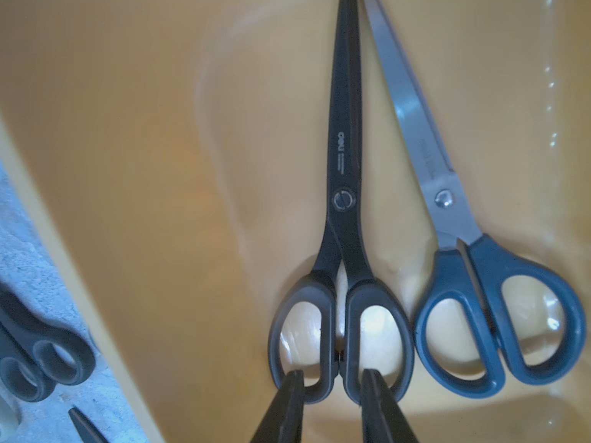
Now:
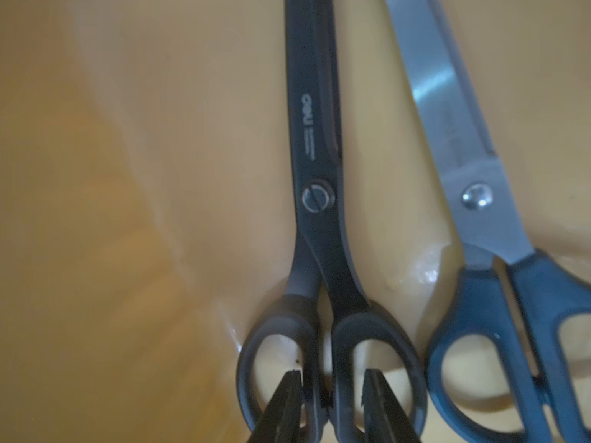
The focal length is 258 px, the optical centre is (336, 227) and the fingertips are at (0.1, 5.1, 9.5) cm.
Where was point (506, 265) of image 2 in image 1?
[465, 245]
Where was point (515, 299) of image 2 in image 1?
[473, 269]
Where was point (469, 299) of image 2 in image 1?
[442, 271]
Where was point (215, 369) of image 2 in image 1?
[259, 332]
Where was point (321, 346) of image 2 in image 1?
[337, 311]
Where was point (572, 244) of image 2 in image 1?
[517, 241]
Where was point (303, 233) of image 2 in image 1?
[330, 224]
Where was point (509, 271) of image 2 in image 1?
[467, 249]
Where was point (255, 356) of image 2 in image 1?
[286, 318]
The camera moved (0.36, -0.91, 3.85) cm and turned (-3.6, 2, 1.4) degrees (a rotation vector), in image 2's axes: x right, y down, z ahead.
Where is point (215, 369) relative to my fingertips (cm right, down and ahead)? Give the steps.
Same point in image 1: (259, 332)
Lens distortion: small
With the camera's turn undone = (259, 332) rotated by (3.6, -2, -1.4) degrees = (253, 316)
Shift in y = 316 − 369 = -53 px
Pixels from centre = 316 − 227 = 89 px
Depth = (focal length × move down − pixels from centre × move ahead) ÷ shift = (258 × (-0.91) − 89 × 3.85) ÷ (-53) = (-234.78 − 342.65) ÷ (-53) = -577.43 ÷ (-53) = 10.9 cm
Right of the camera ≈ -5.1 cm
Down from the camera ≈ 5.6 cm
Offset = (right, down, depth) − fingertips = (-5.1, 5.6, 10.9) − (0.1, 5.1, 9.5) = (-5.2, 0.5, 1.4) cm
Between the fingers? no
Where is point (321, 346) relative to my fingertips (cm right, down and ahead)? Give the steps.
Same point in image 1: (337, 311)
Lens distortion: small
With the camera's turn undone = (337, 311) rotated by (3.6, -2, -1.4) degrees = (330, 293)
Shift in y = 293 − 346 = -53 px
Pixels from centre = 293 − 227 = 66 px
Depth = (focal length × move down − pixels from centre × move ahead) ÷ shift = (258 × (-0.91) − 66 × 3.85) ÷ (-53) = (-234.78 − 254.1) ÷ (-53) = -488.88 ÷ (-53) = 9.2 cm
Right of the camera ≈ -0.5 cm
Down from the camera ≈ 4.0 cm
Offset = (right, down, depth) − fingertips = (-0.5, 4.0, 9.2) − (0.1, 5.1, 9.5) = (-0.6, -1.1, -0.3) cm
Between the fingers? maybe
